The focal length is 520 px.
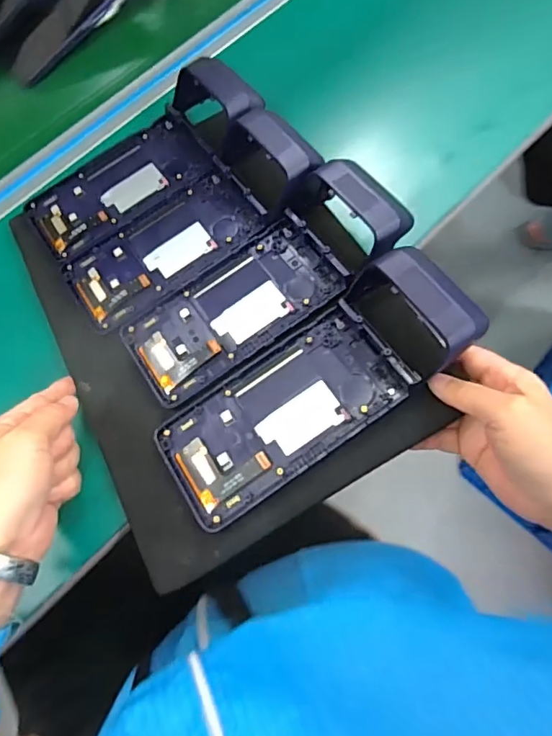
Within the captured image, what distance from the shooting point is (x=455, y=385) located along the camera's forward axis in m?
0.35

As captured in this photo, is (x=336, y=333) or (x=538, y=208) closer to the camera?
(x=336, y=333)

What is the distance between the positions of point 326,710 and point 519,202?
1189 millimetres

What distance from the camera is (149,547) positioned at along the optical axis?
0.35 metres

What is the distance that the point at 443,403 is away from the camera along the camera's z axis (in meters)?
0.35

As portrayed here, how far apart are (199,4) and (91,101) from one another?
0.17 meters

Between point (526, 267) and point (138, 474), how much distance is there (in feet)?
3.77

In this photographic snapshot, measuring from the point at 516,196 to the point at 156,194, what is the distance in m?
0.99

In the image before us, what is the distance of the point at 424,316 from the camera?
0.33 m

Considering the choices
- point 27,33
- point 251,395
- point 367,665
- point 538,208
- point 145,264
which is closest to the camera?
point 367,665

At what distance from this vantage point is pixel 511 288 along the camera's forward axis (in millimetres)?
1260

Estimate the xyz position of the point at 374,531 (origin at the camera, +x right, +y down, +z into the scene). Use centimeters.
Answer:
(19.1, 31.7, 109.6)

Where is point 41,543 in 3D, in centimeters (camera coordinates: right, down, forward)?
(-13.7, 10.0, 30.4)

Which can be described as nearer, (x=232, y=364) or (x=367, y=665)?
(x=367, y=665)

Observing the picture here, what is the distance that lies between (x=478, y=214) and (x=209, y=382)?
3.380 ft

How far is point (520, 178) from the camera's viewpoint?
112.3 cm

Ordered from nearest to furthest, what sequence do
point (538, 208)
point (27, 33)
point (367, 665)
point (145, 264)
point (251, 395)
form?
point (367, 665), point (251, 395), point (145, 264), point (27, 33), point (538, 208)

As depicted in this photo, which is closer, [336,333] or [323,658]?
[323,658]

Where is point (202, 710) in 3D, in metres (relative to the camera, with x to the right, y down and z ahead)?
(-0.032, 0.143, 0.237)

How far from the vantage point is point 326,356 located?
370 millimetres

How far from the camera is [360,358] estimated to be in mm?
367

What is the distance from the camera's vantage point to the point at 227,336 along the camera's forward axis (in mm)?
383

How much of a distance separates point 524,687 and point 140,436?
0.25 metres
